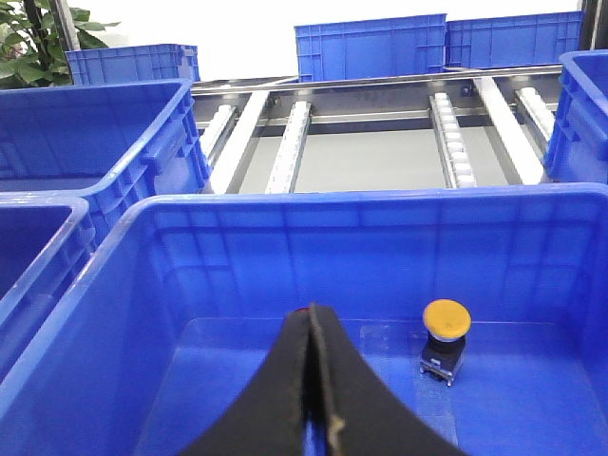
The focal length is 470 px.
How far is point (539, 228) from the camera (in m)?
0.412
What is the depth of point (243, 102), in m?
1.074
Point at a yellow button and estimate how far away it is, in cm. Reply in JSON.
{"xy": [446, 317], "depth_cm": 40.0}
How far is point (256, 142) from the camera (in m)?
0.918
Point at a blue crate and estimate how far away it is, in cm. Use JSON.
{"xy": [397, 47], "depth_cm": 135.6}
